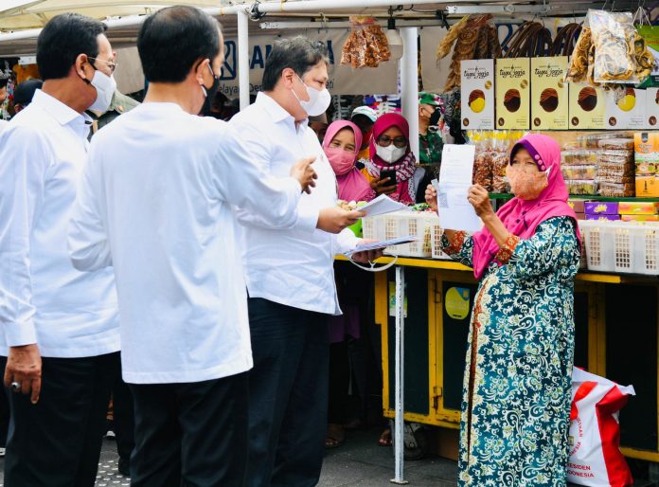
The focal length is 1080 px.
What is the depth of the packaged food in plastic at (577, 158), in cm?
560.5
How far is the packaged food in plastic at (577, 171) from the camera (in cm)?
559.0
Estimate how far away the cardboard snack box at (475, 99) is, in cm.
603.9
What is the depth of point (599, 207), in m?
5.266
